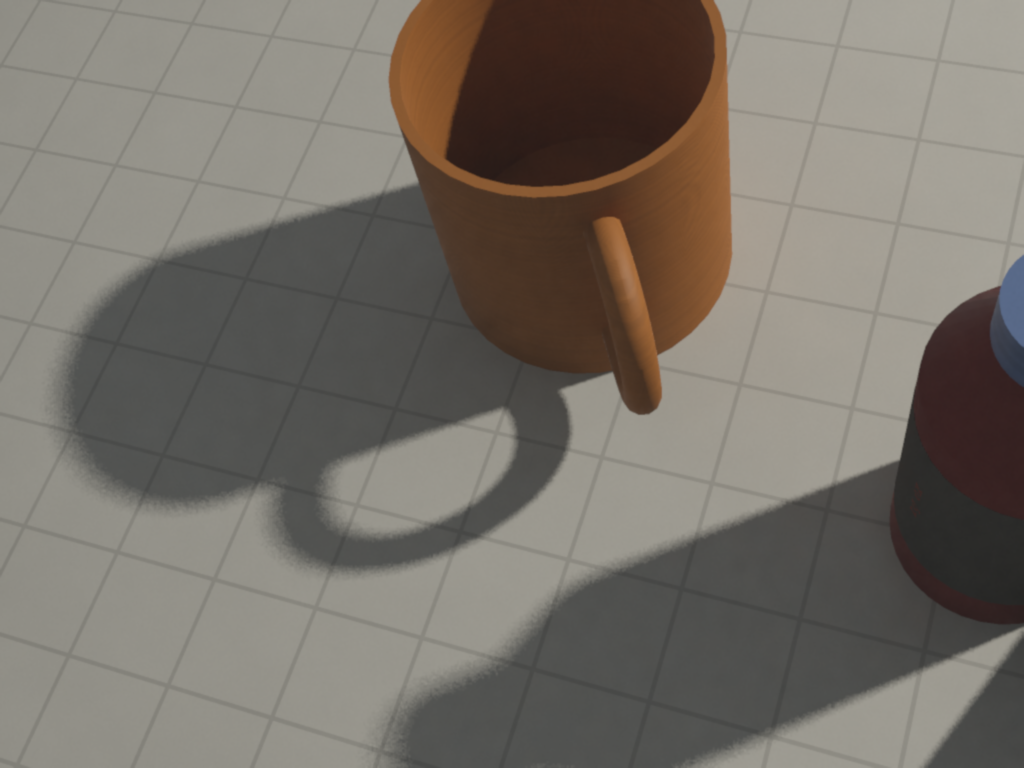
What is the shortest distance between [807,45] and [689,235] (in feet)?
0.399

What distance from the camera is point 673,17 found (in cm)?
38.4

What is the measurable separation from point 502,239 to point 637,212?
35 millimetres

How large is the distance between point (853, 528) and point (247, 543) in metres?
0.170

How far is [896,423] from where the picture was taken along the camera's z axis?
0.394m

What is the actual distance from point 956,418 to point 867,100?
177 millimetres

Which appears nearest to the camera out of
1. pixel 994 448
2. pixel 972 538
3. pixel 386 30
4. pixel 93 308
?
pixel 994 448

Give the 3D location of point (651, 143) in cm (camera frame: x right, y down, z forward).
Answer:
(4.4, -7.5, 44.5)

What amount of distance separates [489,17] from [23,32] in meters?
0.213

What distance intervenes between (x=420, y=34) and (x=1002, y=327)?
0.175m

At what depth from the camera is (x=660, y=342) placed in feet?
1.346

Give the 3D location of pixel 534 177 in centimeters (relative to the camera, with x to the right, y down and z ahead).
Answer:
(0.7, -6.5, 44.8)

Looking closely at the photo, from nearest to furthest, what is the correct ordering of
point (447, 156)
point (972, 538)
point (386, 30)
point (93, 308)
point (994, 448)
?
1. point (994, 448)
2. point (972, 538)
3. point (447, 156)
4. point (93, 308)
5. point (386, 30)

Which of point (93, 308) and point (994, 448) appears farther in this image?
point (93, 308)

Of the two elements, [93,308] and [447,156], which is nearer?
[447,156]

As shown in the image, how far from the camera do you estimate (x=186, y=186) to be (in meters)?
0.473

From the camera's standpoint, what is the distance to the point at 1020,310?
0.914 feet

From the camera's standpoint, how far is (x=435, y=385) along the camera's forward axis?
16.62 inches

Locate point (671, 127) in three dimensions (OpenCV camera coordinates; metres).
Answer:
(0.048, -0.078, 0.430)

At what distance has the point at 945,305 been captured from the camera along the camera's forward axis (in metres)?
0.409

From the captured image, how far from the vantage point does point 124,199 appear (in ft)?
1.556

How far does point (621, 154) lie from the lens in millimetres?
447

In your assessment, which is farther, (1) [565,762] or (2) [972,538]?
(1) [565,762]
